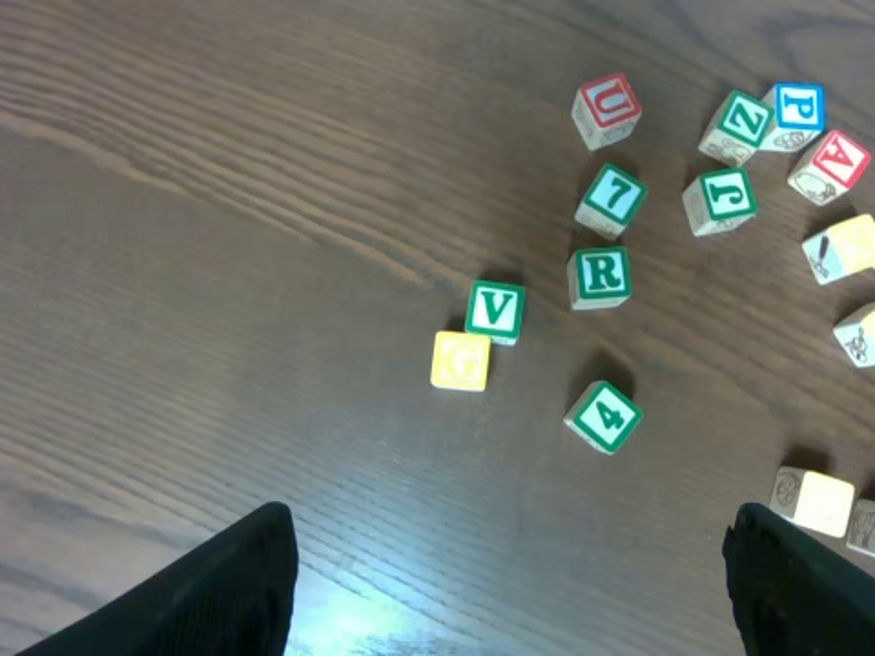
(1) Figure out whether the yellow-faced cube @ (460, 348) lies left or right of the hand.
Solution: Left
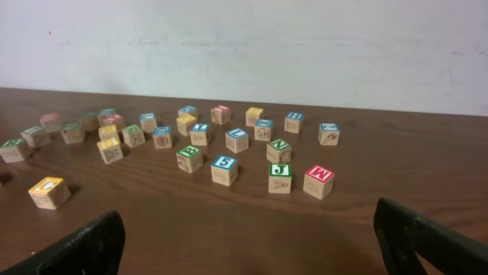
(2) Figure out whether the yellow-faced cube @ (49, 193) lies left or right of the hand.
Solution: Left
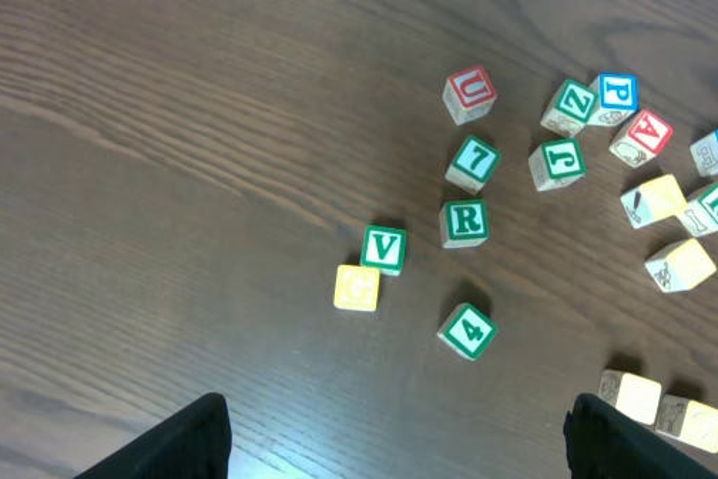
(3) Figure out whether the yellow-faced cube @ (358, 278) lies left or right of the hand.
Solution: Left
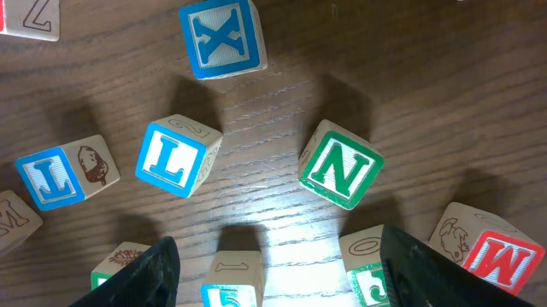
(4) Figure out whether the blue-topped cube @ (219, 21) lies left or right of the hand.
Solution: Left
